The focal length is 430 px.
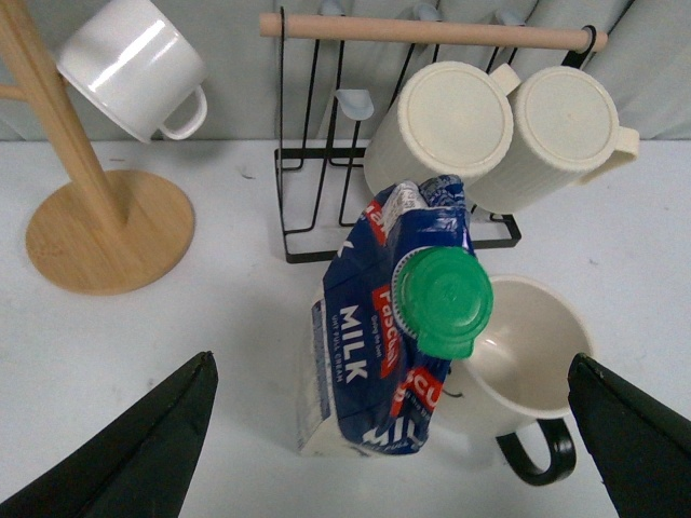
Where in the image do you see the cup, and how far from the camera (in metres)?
[534,350], 0.321 metres

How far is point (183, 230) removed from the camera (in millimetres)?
360

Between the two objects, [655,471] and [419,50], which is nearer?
[655,471]

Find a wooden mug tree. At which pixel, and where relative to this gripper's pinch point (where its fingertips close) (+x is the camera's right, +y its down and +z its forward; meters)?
[109, 221], offset (-0.193, -0.056, 0.233)

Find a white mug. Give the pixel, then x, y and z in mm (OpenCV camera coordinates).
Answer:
[135, 65], at (-123, -117, 249)

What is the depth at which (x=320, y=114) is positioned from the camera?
0.40m

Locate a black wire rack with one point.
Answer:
(311, 257)

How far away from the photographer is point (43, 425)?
276mm

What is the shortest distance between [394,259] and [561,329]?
0.20 meters

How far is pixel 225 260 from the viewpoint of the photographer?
36.4 cm

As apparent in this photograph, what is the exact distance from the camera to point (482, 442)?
0.31m

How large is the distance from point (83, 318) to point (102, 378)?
5.1 centimetres

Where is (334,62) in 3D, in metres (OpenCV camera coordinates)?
(-0.009, -0.160, 0.337)

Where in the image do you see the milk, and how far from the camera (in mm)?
(373, 362), 191 mm

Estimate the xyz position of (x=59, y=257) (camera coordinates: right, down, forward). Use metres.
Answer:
(-0.220, -0.006, 0.329)

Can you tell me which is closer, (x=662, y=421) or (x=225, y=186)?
(x=662, y=421)

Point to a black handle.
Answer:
(537, 457)

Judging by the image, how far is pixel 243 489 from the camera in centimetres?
27.3

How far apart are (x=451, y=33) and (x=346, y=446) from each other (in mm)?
265

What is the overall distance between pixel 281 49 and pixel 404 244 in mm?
186

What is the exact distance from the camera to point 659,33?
377 millimetres

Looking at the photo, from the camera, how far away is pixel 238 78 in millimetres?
355

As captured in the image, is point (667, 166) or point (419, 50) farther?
point (667, 166)
